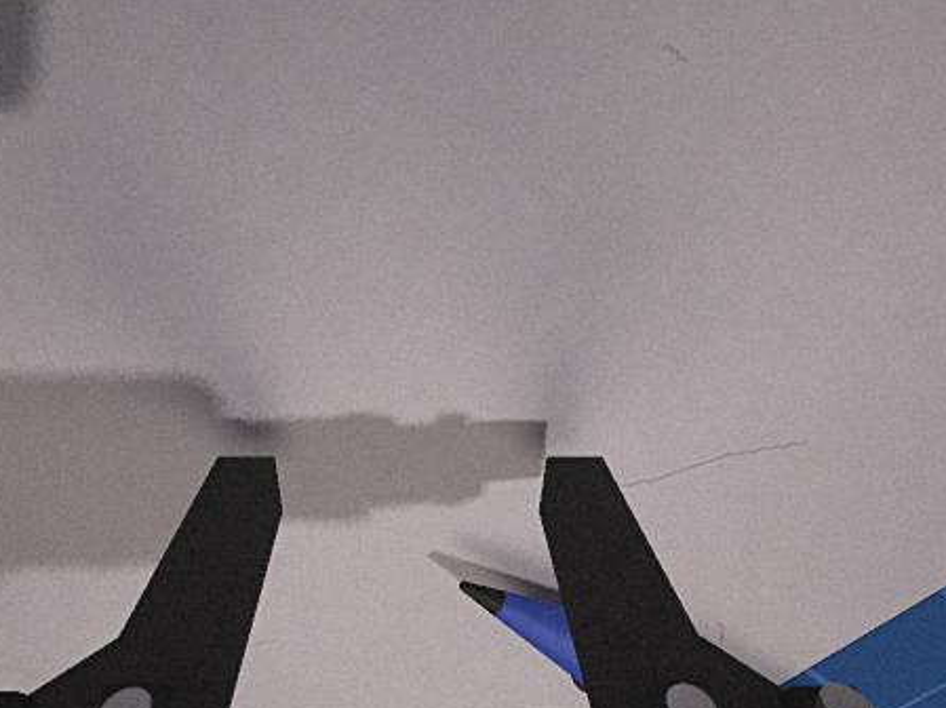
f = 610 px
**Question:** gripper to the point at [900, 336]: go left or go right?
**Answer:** right

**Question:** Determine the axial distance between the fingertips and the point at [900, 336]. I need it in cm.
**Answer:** 1.2 centimeters

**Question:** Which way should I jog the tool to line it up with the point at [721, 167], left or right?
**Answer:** right

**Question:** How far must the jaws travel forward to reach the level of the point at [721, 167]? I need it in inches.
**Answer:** 0.5 inches

